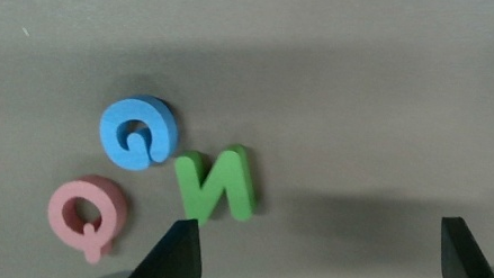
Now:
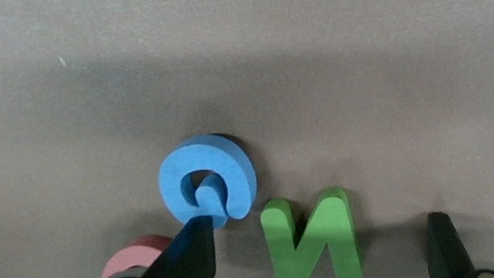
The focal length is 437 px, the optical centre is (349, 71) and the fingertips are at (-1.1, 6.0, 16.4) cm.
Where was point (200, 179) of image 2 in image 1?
[132, 128]
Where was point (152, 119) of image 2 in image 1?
[97, 80]
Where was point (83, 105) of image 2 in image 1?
[41, 66]
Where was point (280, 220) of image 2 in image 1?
[190, 166]
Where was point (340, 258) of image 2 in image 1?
[235, 198]
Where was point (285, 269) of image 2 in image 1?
[192, 204]
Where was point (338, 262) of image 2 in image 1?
[233, 202]
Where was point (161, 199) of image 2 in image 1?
[100, 144]
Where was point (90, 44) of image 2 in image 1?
[48, 19]
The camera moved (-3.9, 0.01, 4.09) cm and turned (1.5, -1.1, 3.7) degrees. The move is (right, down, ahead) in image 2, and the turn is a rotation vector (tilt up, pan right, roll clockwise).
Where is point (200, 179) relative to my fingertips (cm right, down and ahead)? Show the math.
Match in image 1: (132, 128)
Lens distortion: small
With the camera's turn undone = (132, 128) rotated by (-1.5, 1.1, -3.7) degrees = (146, 153)
Parallax in x = 146 − 200 = -54 px
Pixels from centre = 146 − 349 = -203 px
Depth = (focal length × move right − pixels from centre × move ahead) ÷ parallax = (437 × (-3.9) − (-203) × 4.09) ÷ (-54) = (-1704.3 − (-830.27)) ÷ (-54) = -874.03 ÷ (-54) = 16.2 cm
Right of the camera = (x − centre x) × depth ÷ focal length = (200 − 349) × 16.2 ÷ 437 = -5.5 cm
Down from the camera = (y − centre y) × depth ÷ focal length = (179 − 71) × 16.2 ÷ 437 = 4.0 cm
Offset = (right, down, depth) − fingertips = (-5.5, 4.0, 16.2) − (-1.1, 6.0, 16.4) = (-4.4, -2.0, -0.2) cm
Would closing now pinch that exact spot? no
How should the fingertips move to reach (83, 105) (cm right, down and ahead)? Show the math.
Match in image 1: (41, 66)
Lens distortion: small, but the shift is too small to rely on once the turn is undone
Estimated depth ≈ 15.6 cm
Right of the camera = (x − centre x) × depth ÷ focal length = (83 − 349) × 15.6 ÷ 437 = -9.5 cm
Down from the camera = (y − centre y) × depth ÷ focal length = (105 − 71) × 15.6 ÷ 437 = 1.2 cm
Offset = (right, down, depth) − fingertips = (-9.5, 1.2, 15.6) − (-1.1, 6.0, 16.4) = (-8.4, -4.8, -0.8) cm
Would closing now pinch that exact spot? no
